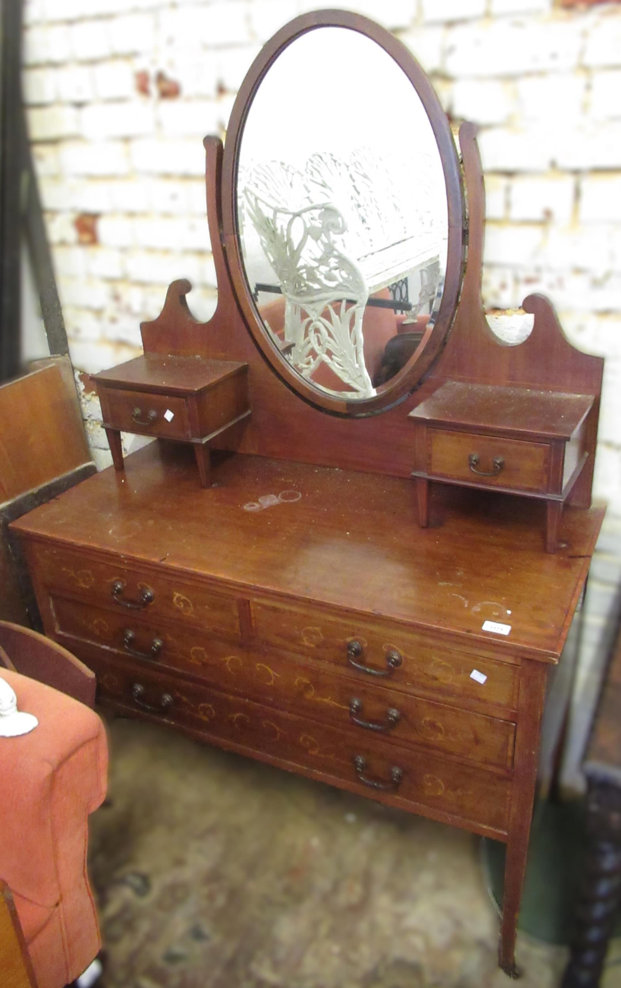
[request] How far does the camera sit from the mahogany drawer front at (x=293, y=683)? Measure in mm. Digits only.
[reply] 1968
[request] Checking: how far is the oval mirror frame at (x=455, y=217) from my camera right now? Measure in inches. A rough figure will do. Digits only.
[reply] 75
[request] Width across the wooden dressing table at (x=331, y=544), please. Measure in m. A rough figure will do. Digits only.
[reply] 1.02
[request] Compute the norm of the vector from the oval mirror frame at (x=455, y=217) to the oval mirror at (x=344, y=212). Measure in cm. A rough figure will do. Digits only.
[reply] 21
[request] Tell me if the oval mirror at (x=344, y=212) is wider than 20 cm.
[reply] Yes.
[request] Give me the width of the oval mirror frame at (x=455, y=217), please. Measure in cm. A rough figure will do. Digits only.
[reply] 44
